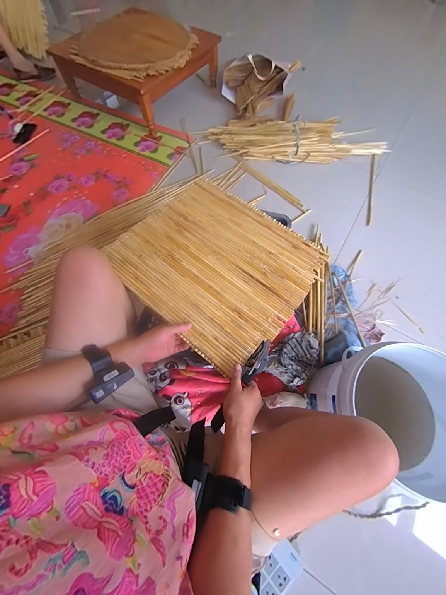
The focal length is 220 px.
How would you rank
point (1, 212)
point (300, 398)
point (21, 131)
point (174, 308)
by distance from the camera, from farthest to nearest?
point (21, 131), point (1, 212), point (300, 398), point (174, 308)

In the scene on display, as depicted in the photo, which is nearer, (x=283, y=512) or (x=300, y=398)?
(x=283, y=512)

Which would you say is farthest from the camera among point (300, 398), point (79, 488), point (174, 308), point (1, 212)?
point (1, 212)

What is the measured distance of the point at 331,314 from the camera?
0.861 metres

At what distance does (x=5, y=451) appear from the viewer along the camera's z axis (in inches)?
8.46

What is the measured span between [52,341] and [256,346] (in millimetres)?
398

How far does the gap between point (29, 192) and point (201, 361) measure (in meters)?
1.268

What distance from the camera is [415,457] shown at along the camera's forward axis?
1.781ft

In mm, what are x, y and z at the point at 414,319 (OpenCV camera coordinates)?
(755, 86, 881)

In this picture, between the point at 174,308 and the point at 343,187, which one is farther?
the point at 343,187

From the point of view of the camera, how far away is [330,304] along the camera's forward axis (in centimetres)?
88.1

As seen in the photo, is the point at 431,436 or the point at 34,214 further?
the point at 34,214

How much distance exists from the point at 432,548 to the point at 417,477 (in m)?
0.608

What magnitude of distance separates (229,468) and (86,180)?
4.639 ft

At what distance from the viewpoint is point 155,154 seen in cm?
126.4

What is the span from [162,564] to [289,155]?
1494 millimetres

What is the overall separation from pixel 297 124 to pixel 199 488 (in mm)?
1564

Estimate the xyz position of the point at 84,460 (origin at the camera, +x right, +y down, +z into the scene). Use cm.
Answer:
(-15.4, 18.2, 24.9)

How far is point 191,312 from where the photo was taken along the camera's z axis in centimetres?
53.2

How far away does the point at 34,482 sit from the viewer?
199mm

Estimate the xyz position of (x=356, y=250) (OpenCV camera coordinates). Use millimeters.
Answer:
(611, -214, 1018)

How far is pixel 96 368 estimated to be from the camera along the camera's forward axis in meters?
0.393

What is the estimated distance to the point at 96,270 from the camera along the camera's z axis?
43.7cm
